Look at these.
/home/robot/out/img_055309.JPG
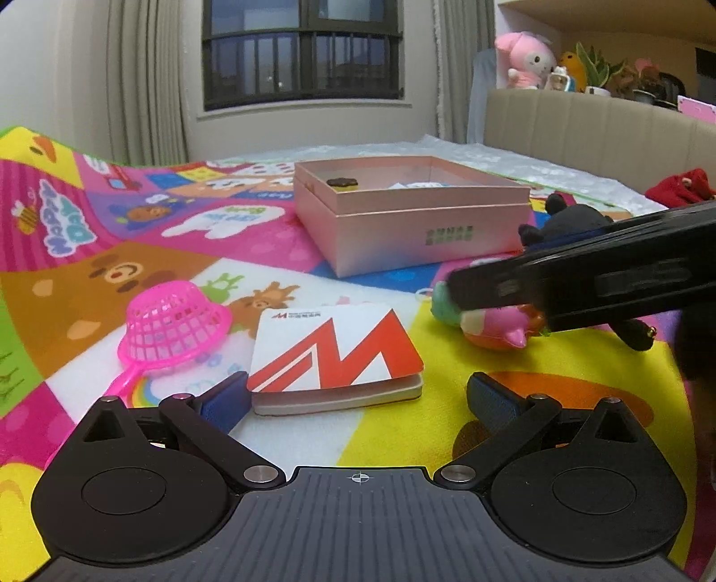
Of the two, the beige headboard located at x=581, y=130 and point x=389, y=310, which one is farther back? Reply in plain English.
Between the beige headboard located at x=581, y=130 and point x=389, y=310, the more distant from the lens is the beige headboard located at x=581, y=130.

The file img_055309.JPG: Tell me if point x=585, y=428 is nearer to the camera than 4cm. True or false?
false

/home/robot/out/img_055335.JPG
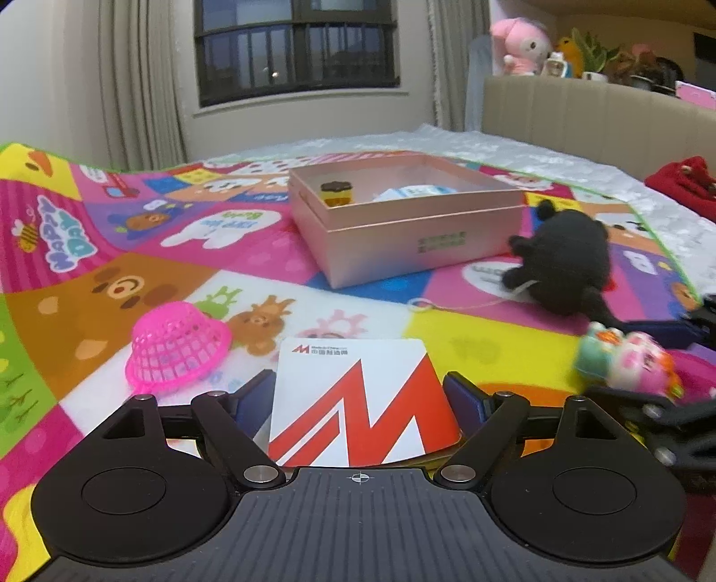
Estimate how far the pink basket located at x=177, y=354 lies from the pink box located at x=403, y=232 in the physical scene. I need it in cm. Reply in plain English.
The pink box located at x=403, y=232 and the pink basket located at x=177, y=354 sit about 18.7cm from each other.

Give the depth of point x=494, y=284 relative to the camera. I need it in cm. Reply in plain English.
Seen from the camera, point x=494, y=284 lies at a depth of 26.2cm.

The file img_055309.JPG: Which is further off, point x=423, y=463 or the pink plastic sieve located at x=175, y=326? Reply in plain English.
Looking at point x=423, y=463 and the pink plastic sieve located at x=175, y=326, the one further back is the pink plastic sieve located at x=175, y=326.

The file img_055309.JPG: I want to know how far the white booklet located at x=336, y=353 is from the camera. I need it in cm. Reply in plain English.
In camera coordinates, the white booklet located at x=336, y=353 has a depth of 14.8cm.

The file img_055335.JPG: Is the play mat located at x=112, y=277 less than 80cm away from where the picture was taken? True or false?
true

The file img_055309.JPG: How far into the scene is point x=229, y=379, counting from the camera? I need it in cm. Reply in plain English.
Point x=229, y=379 lies at roughly 11.9cm from the camera.

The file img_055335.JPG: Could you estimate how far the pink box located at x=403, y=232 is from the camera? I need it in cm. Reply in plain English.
Relative to the camera, the pink box located at x=403, y=232 sits at a depth of 26.2cm.

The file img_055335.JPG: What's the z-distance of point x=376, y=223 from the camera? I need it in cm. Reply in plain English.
Point x=376, y=223 has a depth from the camera of 25.2cm.

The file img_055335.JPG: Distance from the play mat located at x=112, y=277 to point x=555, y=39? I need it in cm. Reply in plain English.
The vector from point x=555, y=39 to the play mat located at x=112, y=277 has a length of 214.7cm.

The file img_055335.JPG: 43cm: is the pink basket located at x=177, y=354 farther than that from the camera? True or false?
false

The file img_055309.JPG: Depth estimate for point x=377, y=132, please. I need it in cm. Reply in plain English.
Along the camera's viewing axis, point x=377, y=132 is 215.2cm out.

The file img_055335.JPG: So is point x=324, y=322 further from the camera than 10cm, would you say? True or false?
true

